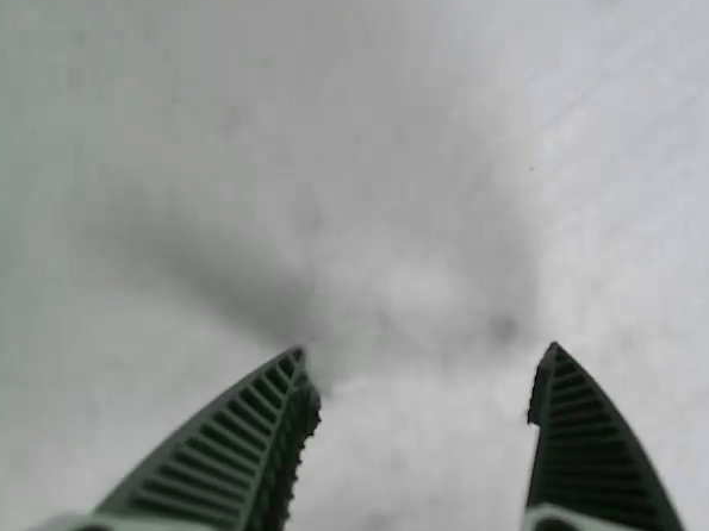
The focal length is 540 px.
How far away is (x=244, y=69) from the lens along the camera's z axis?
109 millimetres

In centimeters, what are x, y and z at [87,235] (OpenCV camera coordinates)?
(-6.0, -0.7, 12.1)

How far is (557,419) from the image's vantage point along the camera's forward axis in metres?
0.100

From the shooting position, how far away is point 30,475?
0.146 meters

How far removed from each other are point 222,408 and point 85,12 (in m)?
0.081

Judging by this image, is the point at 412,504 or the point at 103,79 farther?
the point at 412,504

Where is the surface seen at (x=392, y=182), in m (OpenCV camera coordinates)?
(0.008, -0.018, 0.119)

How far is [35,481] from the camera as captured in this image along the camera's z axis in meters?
0.147

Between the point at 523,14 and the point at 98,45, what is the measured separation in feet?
0.278

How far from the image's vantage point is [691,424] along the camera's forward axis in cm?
14.7

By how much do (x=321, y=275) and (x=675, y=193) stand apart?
81 mm

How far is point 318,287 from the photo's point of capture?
0.419 ft

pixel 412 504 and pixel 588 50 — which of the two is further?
pixel 412 504

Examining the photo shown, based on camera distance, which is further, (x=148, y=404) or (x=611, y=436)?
(x=148, y=404)

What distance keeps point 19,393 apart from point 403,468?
0.101 m

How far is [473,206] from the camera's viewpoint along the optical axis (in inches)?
4.78

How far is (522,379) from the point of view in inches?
5.47

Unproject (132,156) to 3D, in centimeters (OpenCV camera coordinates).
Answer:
(-4.8, -2.3, 11.5)

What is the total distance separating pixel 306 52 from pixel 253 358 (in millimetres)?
73

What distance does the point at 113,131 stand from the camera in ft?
0.371

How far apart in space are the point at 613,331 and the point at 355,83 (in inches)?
3.40
